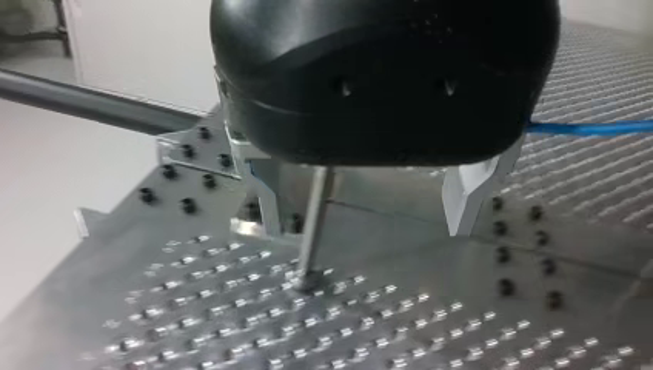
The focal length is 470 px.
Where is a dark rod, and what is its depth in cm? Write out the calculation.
Pixel: (120, 111)
Opposite edges: (94, 119), (101, 92)
Size in the image = sqrt((101 - 94)**2 + (119 - 92)**2) = 28 px
Real size ~ 2.7 cm
Depth = focal length * real size / size in the image = 470 * 2.7 / 28 = 45.3 cm
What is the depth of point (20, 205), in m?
1.279
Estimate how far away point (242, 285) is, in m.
0.268
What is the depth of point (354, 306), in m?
0.269
